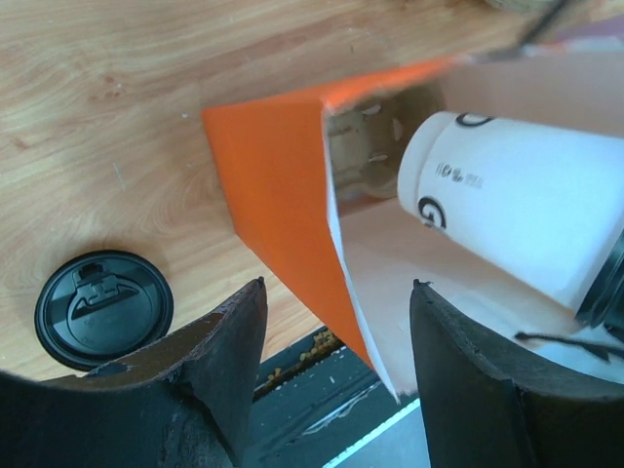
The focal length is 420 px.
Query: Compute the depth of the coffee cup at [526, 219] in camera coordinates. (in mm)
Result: 171 mm
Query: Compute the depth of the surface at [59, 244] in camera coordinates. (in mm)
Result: 338 mm
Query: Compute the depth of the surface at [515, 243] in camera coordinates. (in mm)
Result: 178 mm
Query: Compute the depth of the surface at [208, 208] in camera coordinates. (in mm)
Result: 374 mm
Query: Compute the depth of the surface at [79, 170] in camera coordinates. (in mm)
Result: 334 mm
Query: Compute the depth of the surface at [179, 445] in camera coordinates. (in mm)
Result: 68 mm
